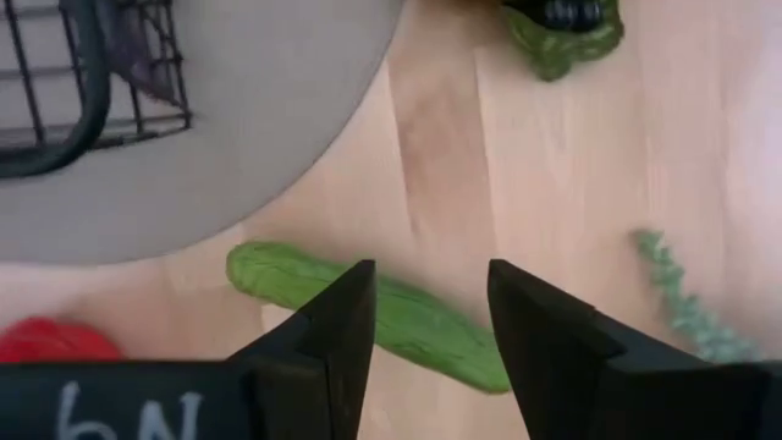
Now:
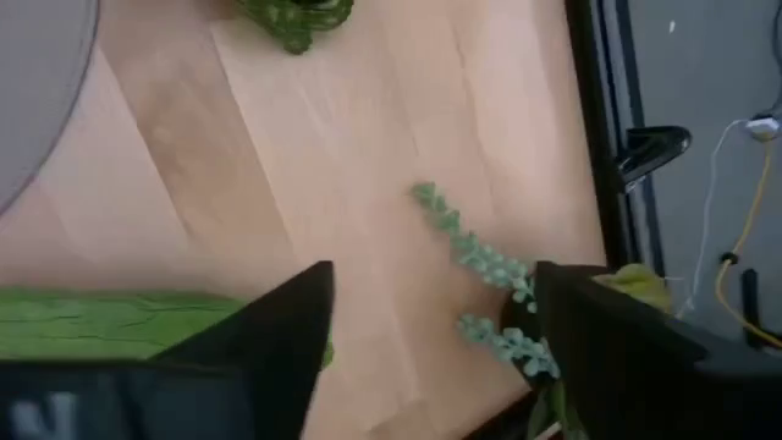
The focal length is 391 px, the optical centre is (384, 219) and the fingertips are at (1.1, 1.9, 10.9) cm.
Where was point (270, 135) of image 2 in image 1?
[505, 155]
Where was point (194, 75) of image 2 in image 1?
[452, 91]
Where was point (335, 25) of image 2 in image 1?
[596, 56]
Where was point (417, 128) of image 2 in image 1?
[654, 169]
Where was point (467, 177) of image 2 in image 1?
[701, 233]
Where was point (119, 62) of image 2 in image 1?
[396, 74]
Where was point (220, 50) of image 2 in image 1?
[479, 72]
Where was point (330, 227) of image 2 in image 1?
[537, 252]
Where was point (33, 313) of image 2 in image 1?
[301, 270]
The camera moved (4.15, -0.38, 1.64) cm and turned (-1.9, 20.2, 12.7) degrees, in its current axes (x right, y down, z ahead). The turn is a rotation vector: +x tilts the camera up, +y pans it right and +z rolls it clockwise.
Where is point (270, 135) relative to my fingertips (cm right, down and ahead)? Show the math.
Match in image 1: (505, 155)
Lens distortion: small
Corrected for the turn = (505, 155) rotated by (1.9, -20.2, -12.7) degrees = (347, 135)
Parallax in x = 347 − 270 = 77 px
Pixels from centre = 347 − 384 = -37 px
Depth = (focal length × move right − pixels from centre × move ahead) / parallax = (391 × 4.15 − (-37) × 1.64) / 77 = (1622.65 − (-60.68)) / 77 = 1683.33 / 77 = 21.9 cm
Right of the camera = (x − centre x) × depth / focal length = (270 − 384) × 21.9 / 391 = -6.4 cm
Down from the camera = (y − centre y) × depth / focal length = (135 − 219) × 21.9 / 391 = -4.7 cm
Offset = (right, down, depth) − fingertips = (-6.4, -4.7, 21.9) − (1.1, 1.9, 10.9) = (-7.5, -6.6, 11.0) cm
If I closed now, would that point be between the fingertips? no
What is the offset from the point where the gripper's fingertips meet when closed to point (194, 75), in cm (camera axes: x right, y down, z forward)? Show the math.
Match in image 1: (452, 91)
Lens distortion: small
Corrected for the turn = (452, 91) rotated by (1.9, -20.2, -12.7) degrees = (281, 78)
Parallax in x = 281 − 194 = 87 px
Pixels from centre = 281 − 384 = -103 px
Depth = (focal length × move right − pixels from centre × move ahead) / parallax = (391 × 4.15 − (-103) × 1.64) / 87 = (1622.65 − (-168.92)) / 87 = 1791.57 / 87 = 20.6 cm
Right of the camera = (x − centre x) × depth / focal length = (194 − 384) × 20.6 / 391 = -10.0 cm
Down from the camera = (y − centre y) × depth / focal length = (75 − 219) × 20.6 / 391 = -7.6 cm
Offset = (right, down, depth) − fingertips = (-10.0, -7.6, 20.6) − (1.1, 1.9, 10.9) = (-11.1, -9.5, 9.7) cm
If I closed now, would that point be between the fingertips? no
